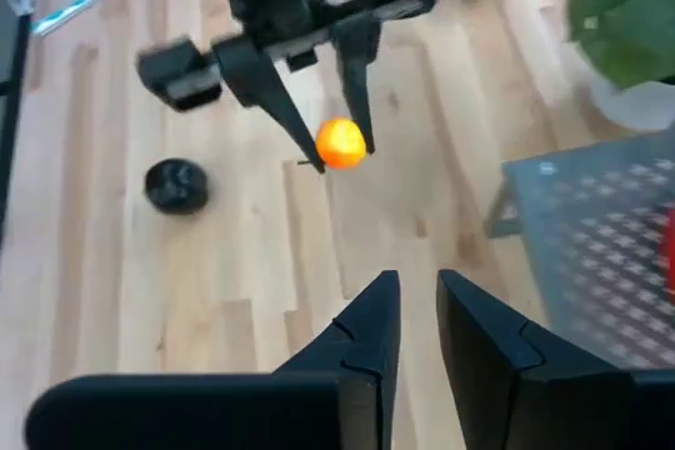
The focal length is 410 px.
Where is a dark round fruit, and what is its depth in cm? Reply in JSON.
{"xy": [178, 189], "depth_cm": 38.7}
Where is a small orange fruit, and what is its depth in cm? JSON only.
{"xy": [341, 145], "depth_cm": 23.9}
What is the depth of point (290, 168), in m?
0.425
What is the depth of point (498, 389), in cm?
6.6
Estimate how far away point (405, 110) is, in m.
0.431
